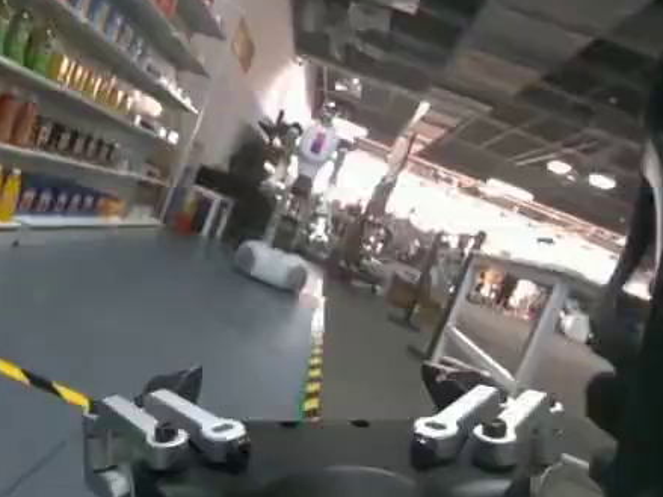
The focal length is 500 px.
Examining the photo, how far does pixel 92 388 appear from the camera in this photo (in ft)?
4.104

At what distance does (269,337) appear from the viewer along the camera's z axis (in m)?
2.459

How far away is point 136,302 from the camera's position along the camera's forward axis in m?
2.227

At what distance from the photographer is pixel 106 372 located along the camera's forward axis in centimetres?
137.8

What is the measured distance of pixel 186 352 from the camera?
1808 millimetres

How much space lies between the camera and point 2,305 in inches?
61.99

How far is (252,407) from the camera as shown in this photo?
1.529 m

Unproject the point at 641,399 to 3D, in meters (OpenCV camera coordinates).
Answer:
(0.395, 0.194, 0.664)

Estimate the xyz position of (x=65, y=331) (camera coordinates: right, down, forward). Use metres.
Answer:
(-0.870, 0.271, 1.563)

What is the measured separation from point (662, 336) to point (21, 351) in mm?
1442

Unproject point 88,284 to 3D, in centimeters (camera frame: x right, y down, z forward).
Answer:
(-112.1, 16.7, 221.5)

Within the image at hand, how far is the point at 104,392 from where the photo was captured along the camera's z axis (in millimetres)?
1256

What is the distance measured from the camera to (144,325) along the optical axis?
1.936m
